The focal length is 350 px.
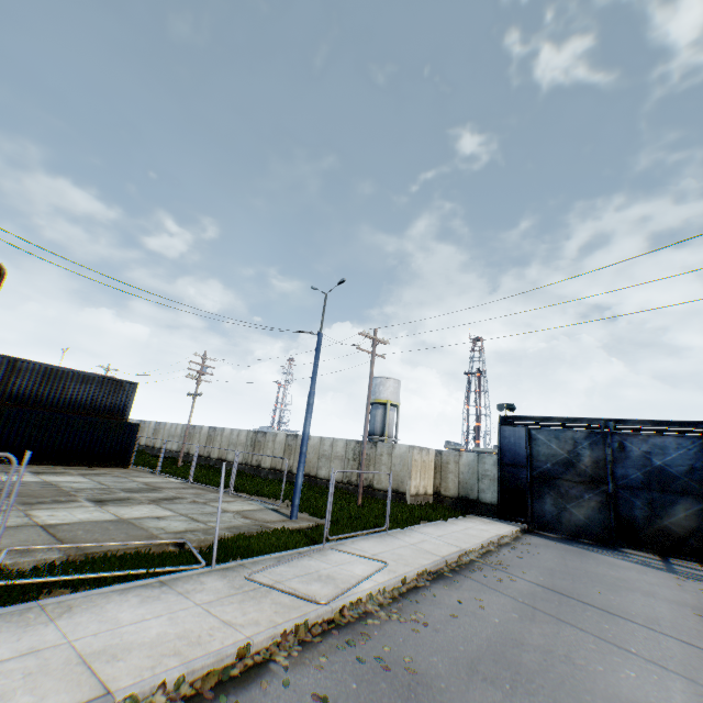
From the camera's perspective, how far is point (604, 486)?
18.4m

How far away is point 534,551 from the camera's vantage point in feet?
46.1

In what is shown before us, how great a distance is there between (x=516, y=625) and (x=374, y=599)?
115 inches

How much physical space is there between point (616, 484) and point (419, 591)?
1560cm

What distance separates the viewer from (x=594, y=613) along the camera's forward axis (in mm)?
8289

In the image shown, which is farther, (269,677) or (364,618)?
(364,618)

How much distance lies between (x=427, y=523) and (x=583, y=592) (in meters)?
7.42

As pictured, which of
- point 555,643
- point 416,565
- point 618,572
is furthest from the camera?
point 618,572

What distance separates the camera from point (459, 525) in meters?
16.9

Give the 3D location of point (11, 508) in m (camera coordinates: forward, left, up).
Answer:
(5.23, 5.06, -2.33)

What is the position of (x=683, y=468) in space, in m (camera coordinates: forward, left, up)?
(16.84, -15.92, -5.61)

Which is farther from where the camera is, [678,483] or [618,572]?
[678,483]

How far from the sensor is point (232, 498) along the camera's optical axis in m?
17.0

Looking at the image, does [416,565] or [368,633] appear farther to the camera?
[416,565]

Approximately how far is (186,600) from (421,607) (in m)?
4.68

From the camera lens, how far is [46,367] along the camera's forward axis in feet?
74.2

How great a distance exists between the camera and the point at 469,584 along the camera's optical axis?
30.3 feet

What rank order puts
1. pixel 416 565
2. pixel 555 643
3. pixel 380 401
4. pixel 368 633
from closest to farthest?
pixel 368 633 → pixel 555 643 → pixel 416 565 → pixel 380 401

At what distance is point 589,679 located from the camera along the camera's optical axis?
217 inches

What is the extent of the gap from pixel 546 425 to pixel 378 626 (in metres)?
18.0

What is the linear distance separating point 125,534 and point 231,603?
5.06 m

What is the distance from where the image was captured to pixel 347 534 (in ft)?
37.8

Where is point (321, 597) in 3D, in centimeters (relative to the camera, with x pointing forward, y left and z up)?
(689, 59, -481)
